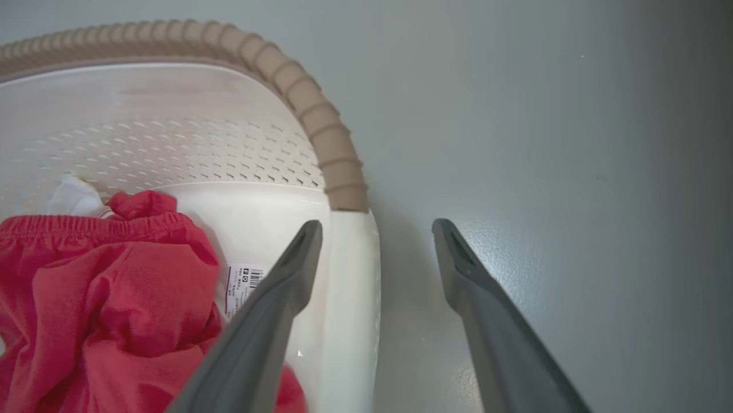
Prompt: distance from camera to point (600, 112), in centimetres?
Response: 19.0 cm

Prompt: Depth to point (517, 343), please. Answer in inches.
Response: 2.6 in

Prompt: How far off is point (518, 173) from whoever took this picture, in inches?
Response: 7.8 in

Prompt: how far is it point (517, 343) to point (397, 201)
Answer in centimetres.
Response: 15.4 cm

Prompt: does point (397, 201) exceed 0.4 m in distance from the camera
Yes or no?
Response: No

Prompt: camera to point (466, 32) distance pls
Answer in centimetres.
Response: 22.5 cm

